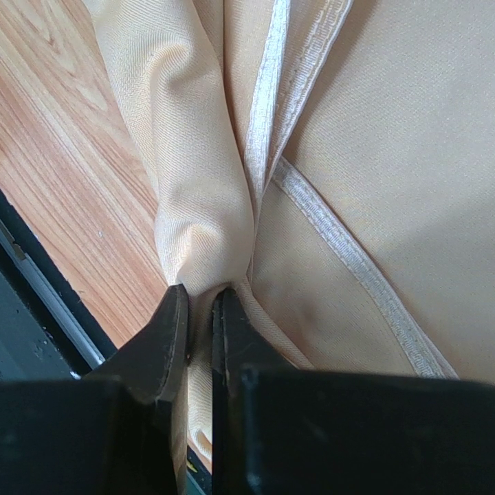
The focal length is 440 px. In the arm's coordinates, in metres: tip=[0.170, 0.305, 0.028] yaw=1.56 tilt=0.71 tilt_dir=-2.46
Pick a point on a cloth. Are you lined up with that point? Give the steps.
Cloth: at (394, 160)
Where the gripper would land if lowered vertically: (224, 275)
Gap right in the picture ≈ 0.053 m
Gap up in the picture ≈ 0.047 m
Picture right, in the arm's axes = (cos(yaw), sin(yaw)) = (cos(1.56), sin(1.56)) = (0.011, 1.000)
Picture up, in the arm's axes = (-sin(yaw), cos(yaw)) = (-1.000, 0.011)
Move = gap right * picture right + gap up * picture up = 0.053 * (0.011, 1.000) + 0.047 * (-1.000, 0.011) = (-0.046, 0.054) m
Target = tip + move = (0.170, 0.305) + (-0.046, 0.054) = (0.124, 0.359) m
Distance to move = sqrt((-0.046)^2 + 0.054^2) = 0.071 m
Lined up (within 0.02 m)? 0.071 >= 0.02, so no
